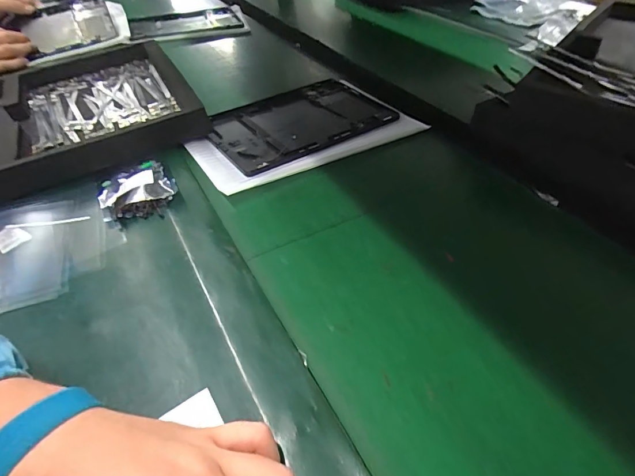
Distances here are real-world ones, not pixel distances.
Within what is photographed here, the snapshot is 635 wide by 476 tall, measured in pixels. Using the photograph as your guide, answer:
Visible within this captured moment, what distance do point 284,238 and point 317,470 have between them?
201mm

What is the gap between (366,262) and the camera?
0.341 meters

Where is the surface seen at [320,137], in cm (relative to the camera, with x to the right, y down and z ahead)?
(0.4, -12.4, 48.9)

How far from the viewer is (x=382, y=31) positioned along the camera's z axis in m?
0.825

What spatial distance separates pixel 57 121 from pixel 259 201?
32.2 cm

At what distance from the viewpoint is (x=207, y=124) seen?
0.492 m

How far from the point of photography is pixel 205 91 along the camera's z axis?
0.669m

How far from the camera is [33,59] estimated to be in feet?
2.324

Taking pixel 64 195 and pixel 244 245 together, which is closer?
pixel 244 245

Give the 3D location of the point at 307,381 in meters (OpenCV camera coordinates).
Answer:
(-0.006, 0.096, 0.266)

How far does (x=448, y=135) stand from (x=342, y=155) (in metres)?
0.135

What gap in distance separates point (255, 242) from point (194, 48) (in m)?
0.550

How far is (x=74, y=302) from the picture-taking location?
0.327m

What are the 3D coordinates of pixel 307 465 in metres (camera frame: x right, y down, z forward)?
(-0.005, 0.129, 0.224)

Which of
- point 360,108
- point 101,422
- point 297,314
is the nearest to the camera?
point 101,422

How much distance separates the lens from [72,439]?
0.620 ft

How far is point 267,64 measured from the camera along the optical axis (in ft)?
2.504

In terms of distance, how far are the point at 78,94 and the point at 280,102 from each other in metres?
0.301

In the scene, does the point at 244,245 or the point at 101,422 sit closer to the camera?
the point at 101,422

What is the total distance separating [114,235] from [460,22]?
79.2 cm

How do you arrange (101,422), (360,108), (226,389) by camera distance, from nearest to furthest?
1. (101,422)
2. (226,389)
3. (360,108)

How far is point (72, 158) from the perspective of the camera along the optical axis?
0.432m

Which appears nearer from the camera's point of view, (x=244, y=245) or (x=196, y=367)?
(x=196, y=367)
